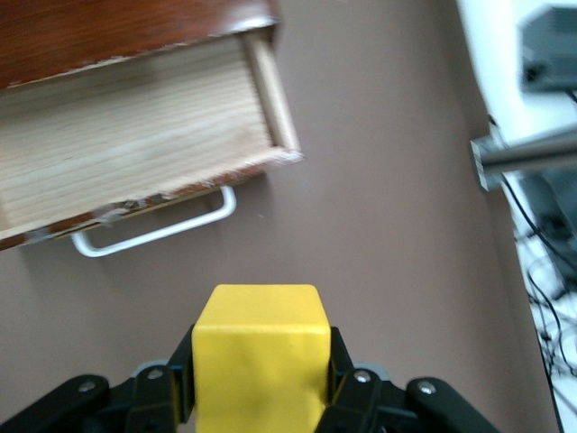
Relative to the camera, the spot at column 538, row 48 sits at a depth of 0.541 m.
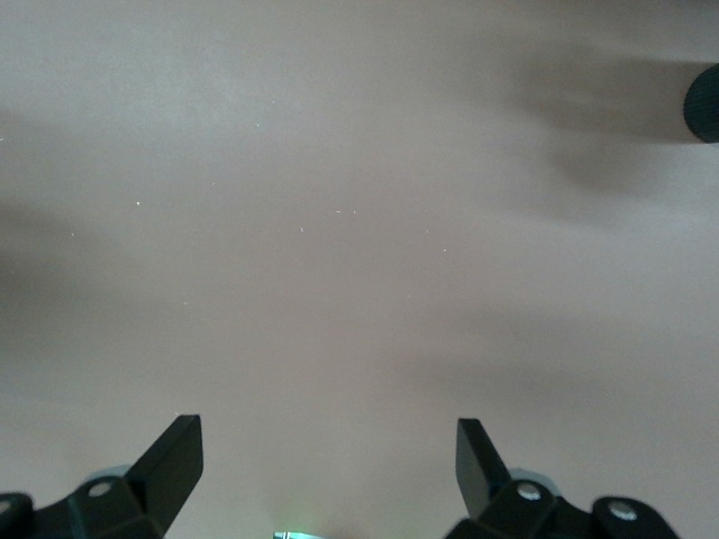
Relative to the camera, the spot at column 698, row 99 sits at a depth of 0.516 m.
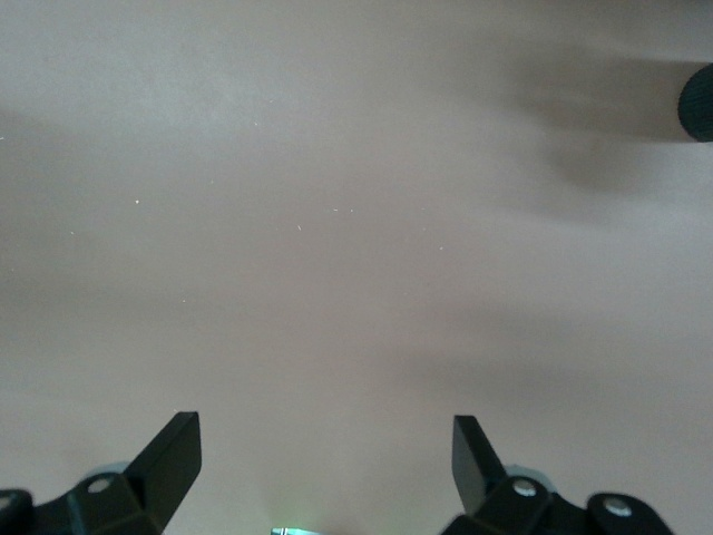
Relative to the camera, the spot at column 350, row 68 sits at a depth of 0.543 m.
